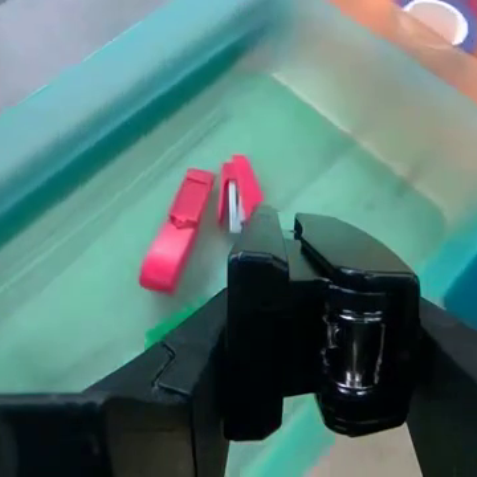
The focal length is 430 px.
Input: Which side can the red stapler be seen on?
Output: left
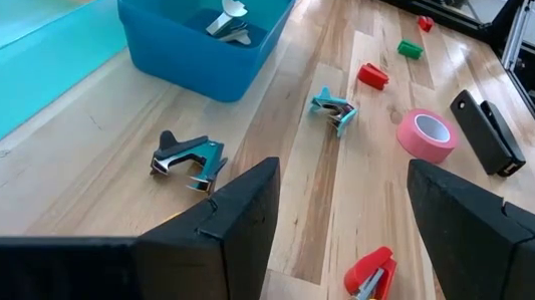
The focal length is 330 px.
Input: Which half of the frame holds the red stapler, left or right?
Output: right
